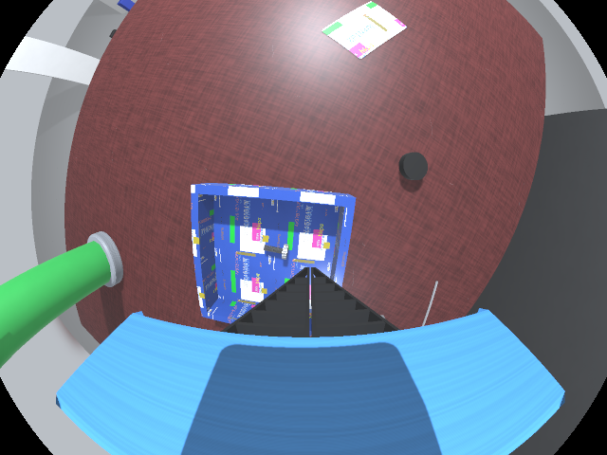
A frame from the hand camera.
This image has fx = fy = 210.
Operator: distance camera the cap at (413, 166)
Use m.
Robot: roughly 0.168 m
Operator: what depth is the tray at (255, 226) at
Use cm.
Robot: roughly 20.1 cm
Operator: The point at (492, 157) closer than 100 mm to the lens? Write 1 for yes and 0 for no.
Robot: 0
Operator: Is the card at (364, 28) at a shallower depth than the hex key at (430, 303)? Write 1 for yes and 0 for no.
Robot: 1
